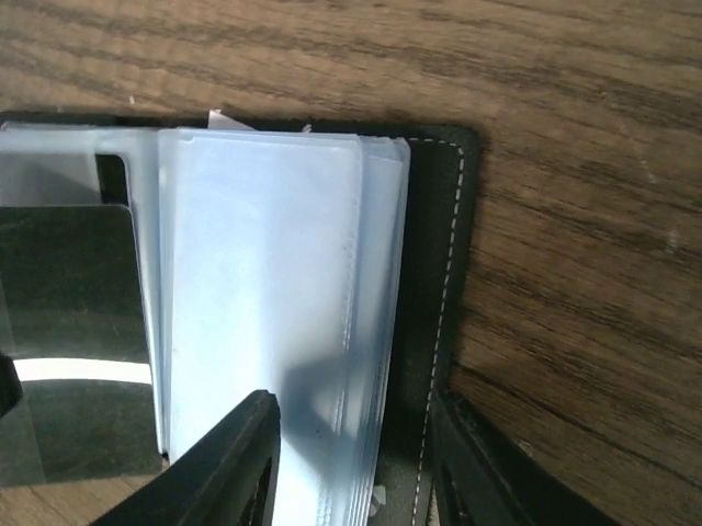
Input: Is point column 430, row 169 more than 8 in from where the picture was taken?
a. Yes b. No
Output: b
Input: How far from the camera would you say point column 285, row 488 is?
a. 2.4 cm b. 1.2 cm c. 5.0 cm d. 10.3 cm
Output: d
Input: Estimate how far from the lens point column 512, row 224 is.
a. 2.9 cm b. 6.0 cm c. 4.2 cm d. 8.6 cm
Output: d
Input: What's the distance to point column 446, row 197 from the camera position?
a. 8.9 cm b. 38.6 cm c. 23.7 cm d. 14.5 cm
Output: a
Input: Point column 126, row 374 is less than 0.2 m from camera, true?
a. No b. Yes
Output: b
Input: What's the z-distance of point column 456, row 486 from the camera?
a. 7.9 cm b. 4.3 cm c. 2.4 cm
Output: a
